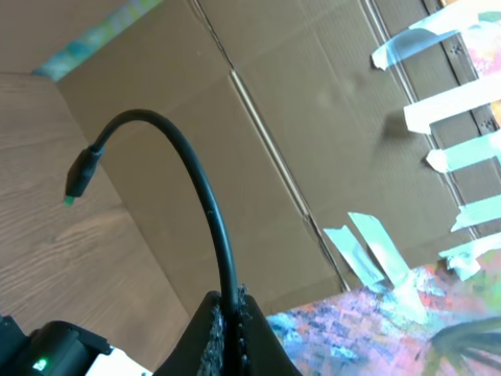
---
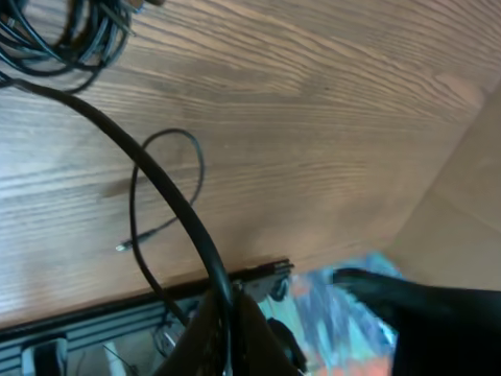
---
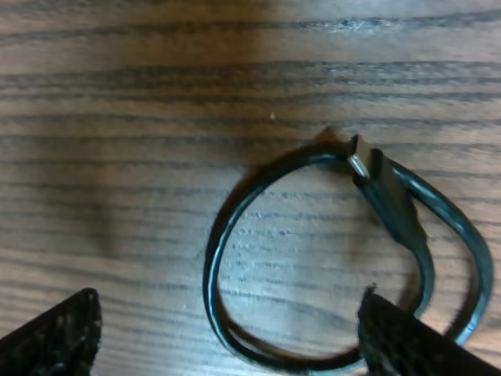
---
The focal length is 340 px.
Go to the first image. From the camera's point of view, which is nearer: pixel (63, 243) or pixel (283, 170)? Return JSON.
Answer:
{"estimate": "pixel (63, 243)"}
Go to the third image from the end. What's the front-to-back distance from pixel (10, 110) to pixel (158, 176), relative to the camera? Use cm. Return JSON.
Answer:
{"estimate_cm": 17.5}
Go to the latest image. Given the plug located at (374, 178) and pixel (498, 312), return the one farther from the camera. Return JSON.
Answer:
{"estimate": "pixel (498, 312)"}
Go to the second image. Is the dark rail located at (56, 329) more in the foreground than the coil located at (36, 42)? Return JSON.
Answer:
{"estimate": false}
